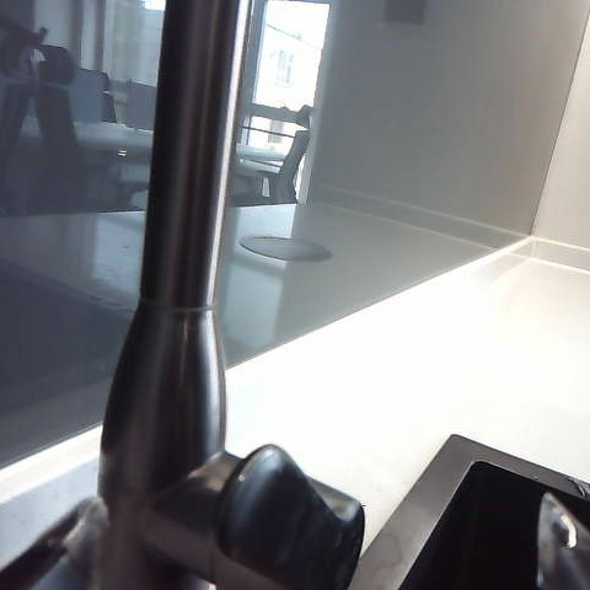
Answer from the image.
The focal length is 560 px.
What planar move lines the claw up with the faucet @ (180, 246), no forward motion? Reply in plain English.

That's 2.0 in left and 0.4 in up.

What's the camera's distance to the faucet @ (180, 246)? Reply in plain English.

Close to 6.8 in.

